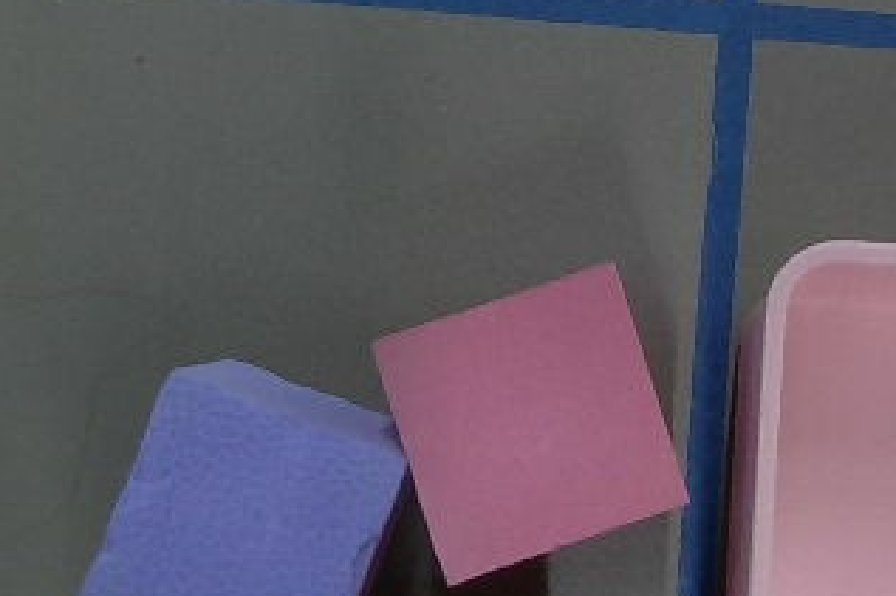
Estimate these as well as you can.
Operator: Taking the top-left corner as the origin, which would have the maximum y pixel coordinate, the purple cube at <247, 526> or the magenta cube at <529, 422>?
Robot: The purple cube
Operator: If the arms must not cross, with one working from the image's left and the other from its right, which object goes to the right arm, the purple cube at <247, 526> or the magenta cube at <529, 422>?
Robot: The magenta cube
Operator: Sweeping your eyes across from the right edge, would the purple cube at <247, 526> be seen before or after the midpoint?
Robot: After
